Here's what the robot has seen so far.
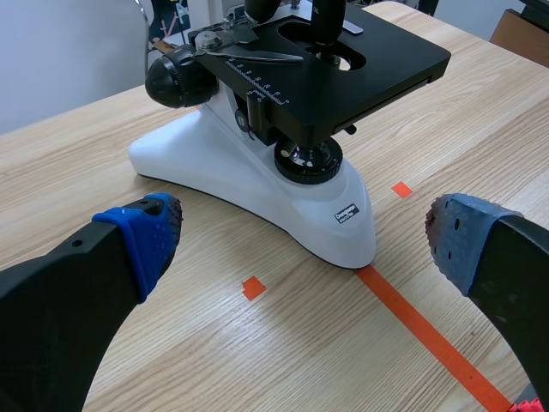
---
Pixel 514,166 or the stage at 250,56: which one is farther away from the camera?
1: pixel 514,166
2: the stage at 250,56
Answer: 1: pixel 514,166
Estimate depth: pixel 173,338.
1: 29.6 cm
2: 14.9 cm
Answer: 1: 29.6 cm
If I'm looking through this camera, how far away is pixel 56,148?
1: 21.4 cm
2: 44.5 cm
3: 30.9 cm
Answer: 2: 44.5 cm
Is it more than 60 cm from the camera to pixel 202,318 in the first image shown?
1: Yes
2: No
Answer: 2: No
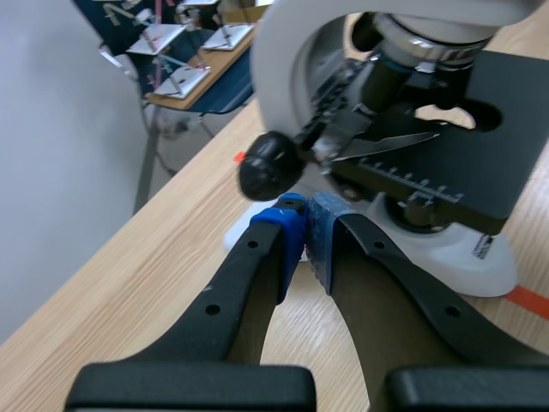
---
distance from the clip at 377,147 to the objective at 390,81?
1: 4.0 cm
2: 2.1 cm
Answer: 1: 4.0 cm
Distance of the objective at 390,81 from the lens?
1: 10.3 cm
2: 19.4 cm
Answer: 2: 19.4 cm
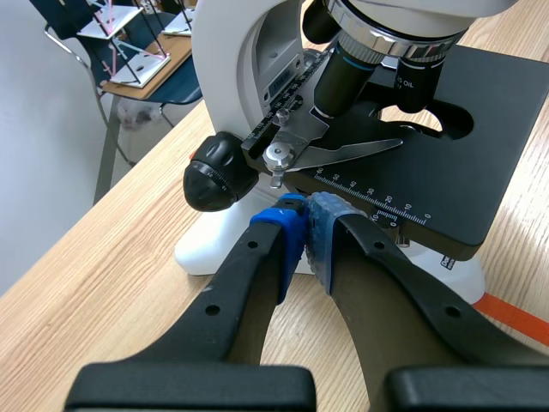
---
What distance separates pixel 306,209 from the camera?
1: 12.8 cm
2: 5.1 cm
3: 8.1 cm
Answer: 1: 12.8 cm
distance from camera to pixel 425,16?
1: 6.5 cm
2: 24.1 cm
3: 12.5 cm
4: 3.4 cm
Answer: 3: 12.5 cm
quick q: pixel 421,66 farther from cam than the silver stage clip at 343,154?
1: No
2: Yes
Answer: 1: No
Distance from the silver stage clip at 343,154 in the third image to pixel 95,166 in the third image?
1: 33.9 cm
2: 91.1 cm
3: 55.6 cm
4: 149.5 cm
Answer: 4: 149.5 cm
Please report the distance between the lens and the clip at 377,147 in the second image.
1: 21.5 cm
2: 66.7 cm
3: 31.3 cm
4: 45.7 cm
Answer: 1: 21.5 cm
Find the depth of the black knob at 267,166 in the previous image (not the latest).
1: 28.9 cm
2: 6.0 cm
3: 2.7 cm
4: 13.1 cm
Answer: 1: 28.9 cm
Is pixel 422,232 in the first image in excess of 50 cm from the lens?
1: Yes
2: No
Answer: 2: No
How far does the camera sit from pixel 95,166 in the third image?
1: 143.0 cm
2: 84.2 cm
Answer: 1: 143.0 cm
